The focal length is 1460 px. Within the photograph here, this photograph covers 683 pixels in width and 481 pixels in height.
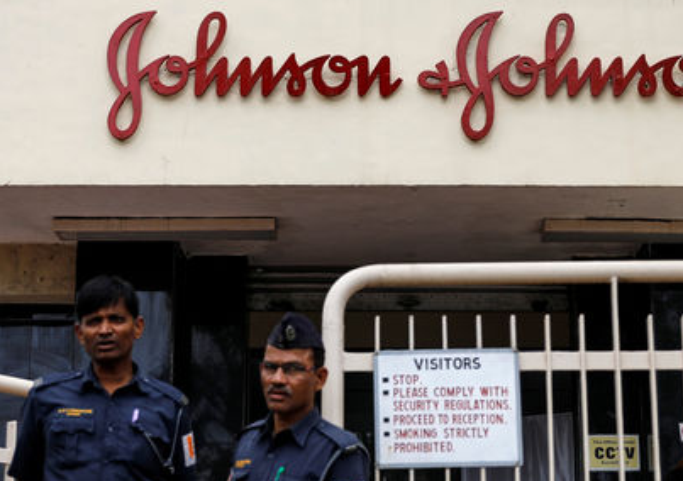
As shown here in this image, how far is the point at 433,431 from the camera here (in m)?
5.41

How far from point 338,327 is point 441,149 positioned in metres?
3.56

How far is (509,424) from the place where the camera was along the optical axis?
17.7 ft

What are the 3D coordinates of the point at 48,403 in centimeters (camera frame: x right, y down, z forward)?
(-100, 56, 501)

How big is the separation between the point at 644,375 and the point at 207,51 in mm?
3723

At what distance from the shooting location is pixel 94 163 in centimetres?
886

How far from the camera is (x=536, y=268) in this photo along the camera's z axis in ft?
18.1

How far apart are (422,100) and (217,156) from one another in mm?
1296

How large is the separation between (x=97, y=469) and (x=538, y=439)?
6128mm

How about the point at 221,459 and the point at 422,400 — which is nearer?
the point at 422,400

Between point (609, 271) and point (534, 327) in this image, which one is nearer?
point (609, 271)

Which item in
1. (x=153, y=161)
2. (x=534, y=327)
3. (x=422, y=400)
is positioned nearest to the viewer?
(x=422, y=400)

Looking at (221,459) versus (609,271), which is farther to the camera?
(221,459)

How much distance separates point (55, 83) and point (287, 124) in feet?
4.70

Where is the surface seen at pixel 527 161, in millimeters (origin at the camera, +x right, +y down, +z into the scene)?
(1132, -478, 8858)

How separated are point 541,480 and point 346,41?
11.6 ft

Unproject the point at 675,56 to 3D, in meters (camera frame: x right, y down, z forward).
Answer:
(2.05, -1.13, 8.95)

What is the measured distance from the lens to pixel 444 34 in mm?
9021

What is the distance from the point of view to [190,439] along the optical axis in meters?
5.19

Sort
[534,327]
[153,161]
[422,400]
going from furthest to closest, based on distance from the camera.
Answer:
[534,327], [153,161], [422,400]

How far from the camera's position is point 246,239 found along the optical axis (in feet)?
31.7

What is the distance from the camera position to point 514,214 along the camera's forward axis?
936 centimetres

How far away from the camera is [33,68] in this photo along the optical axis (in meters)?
8.97
